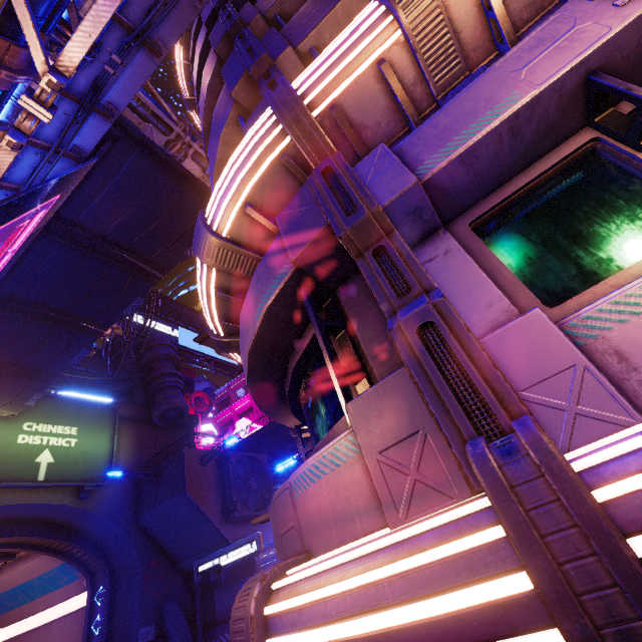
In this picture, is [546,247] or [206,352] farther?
[206,352]

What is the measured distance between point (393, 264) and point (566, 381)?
1332 millimetres

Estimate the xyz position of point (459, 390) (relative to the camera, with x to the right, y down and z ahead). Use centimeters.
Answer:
(76, 38, 175)

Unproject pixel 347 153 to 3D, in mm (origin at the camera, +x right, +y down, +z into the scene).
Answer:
(336, -2112, 4059)

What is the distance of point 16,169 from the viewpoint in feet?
28.2

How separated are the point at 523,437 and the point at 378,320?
5.39ft

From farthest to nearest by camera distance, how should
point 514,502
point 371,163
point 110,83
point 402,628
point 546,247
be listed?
point 110,83
point 371,163
point 546,247
point 402,628
point 514,502

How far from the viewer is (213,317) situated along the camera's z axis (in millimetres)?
5918

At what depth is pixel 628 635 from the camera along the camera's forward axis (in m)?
1.01

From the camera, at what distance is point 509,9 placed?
11.1ft

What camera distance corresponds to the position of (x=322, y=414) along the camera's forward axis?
3.83 m

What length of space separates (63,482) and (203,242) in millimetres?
21553

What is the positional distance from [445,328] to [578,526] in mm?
1011

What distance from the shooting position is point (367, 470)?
6.87ft

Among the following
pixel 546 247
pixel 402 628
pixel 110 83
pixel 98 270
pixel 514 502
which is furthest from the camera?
pixel 98 270

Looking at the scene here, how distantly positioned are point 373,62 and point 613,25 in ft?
6.79

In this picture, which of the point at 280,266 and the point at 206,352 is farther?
the point at 206,352

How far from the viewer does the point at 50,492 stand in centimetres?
1819

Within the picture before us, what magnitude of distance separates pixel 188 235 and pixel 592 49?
12.0m

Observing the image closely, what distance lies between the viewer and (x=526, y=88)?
104 inches

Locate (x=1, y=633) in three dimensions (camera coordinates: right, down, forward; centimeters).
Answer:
(-2362, 2310, 2373)

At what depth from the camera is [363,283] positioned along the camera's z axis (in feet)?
10.2

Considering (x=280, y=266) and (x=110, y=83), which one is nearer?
(x=280, y=266)
